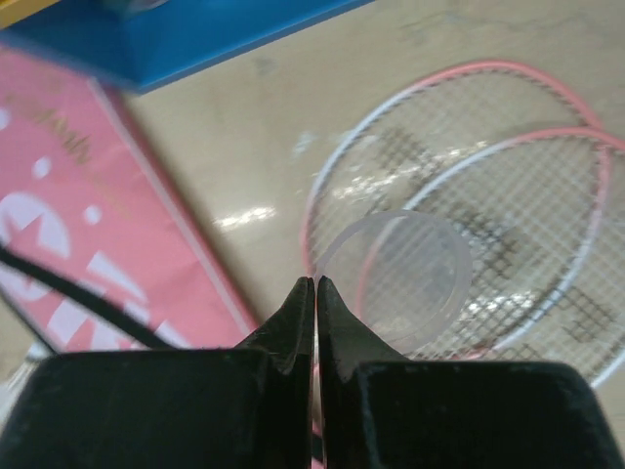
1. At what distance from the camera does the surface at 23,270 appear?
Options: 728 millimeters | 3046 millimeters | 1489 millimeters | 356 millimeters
356 millimeters
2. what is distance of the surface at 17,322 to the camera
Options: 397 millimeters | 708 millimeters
397 millimeters
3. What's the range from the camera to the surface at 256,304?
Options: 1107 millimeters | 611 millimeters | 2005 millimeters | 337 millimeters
337 millimeters
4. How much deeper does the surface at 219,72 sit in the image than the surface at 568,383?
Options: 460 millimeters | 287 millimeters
287 millimeters
